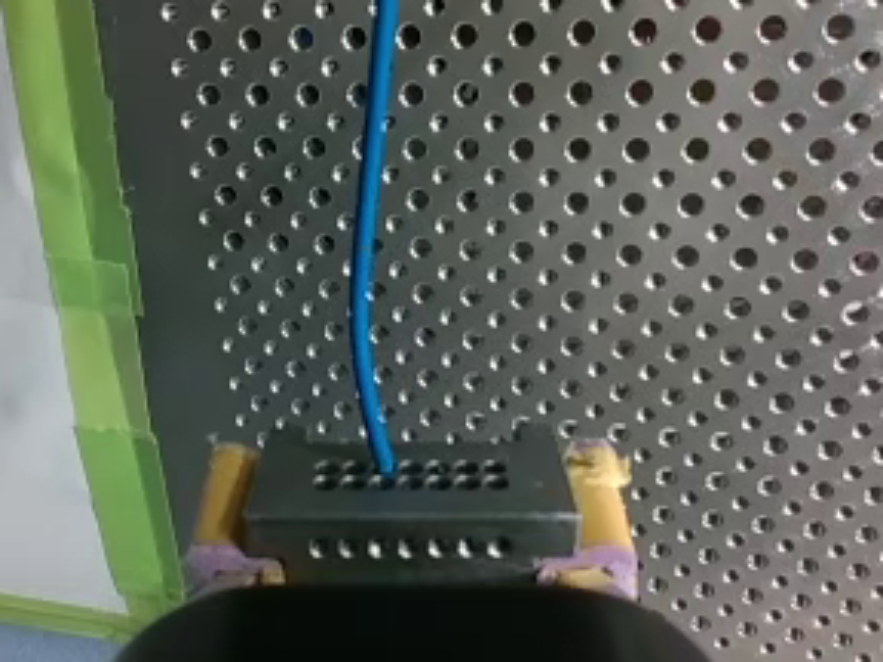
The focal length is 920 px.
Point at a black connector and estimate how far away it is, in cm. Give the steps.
Location: (409, 519)
Edge pixels: (245, 512), (570, 500)
Apparent size = sqrt((570 - 245)^2 + (512 - 500)^2) = 325 px
True size: about 3.9 cm
Distance from the camera = focal length * true size / apparent size = 920 * 3.9 / 325 = 11.0 cm
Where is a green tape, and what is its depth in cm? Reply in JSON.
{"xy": [87, 258], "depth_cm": 40.1}
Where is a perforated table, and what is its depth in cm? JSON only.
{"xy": [743, 258], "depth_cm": 33.8}
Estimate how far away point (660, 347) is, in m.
0.360
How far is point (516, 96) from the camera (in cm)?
32.7
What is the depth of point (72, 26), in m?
0.351
